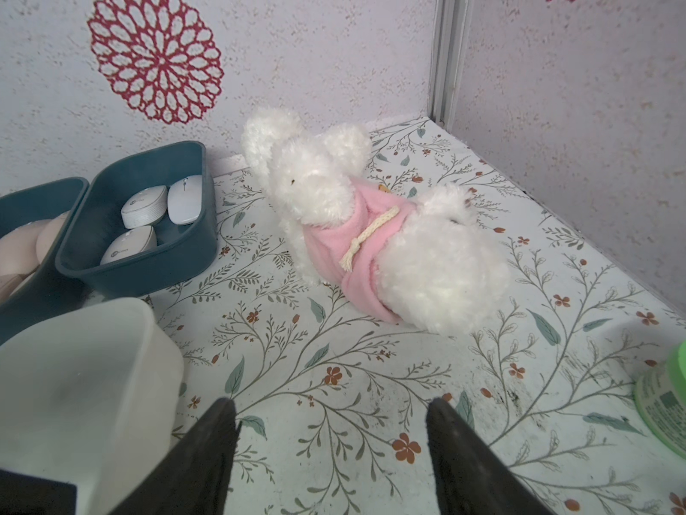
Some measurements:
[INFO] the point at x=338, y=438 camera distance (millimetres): 226
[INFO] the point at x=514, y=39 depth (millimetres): 404
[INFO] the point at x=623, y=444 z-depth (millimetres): 208
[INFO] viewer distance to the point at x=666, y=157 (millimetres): 286
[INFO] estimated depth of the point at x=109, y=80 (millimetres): 420
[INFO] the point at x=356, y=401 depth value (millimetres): 242
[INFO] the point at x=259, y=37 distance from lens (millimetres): 451
